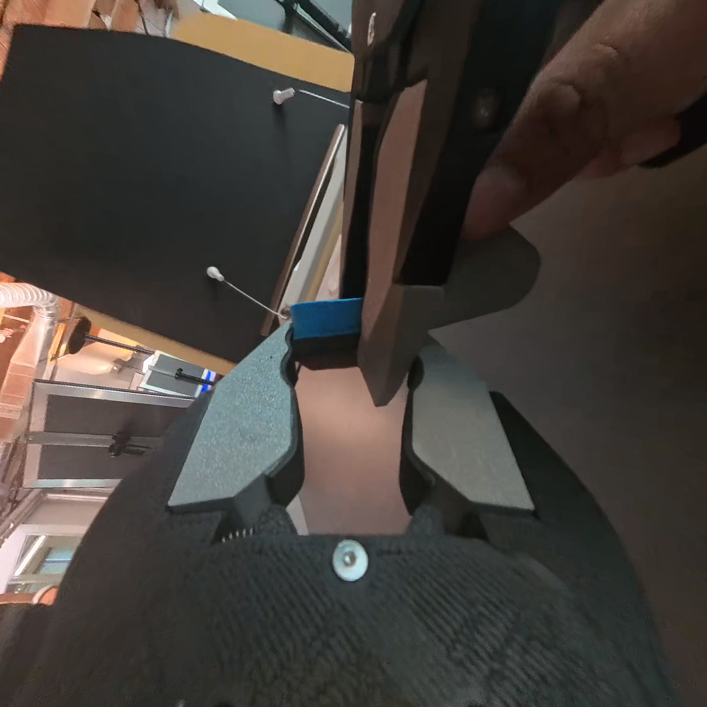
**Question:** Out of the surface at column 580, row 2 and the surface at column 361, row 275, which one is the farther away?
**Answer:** That would be the surface at column 361, row 275.

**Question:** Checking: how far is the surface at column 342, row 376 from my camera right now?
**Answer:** Maybe 13.4in.

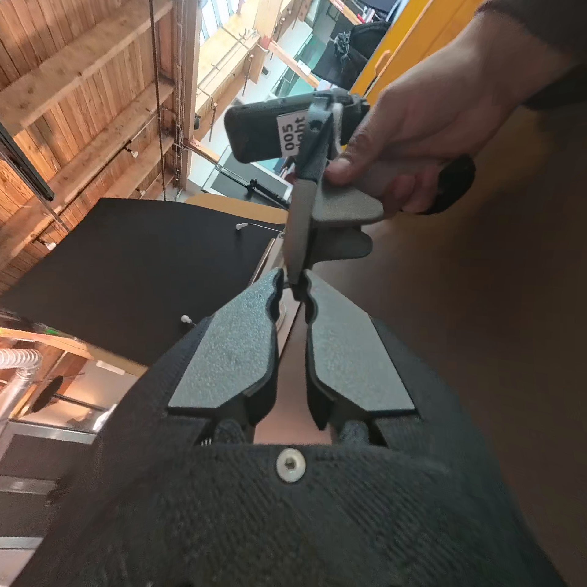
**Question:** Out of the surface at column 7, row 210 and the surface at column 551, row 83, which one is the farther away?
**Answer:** That would be the surface at column 7, row 210.

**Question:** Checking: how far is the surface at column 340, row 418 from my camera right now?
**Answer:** Maybe 2.7in.

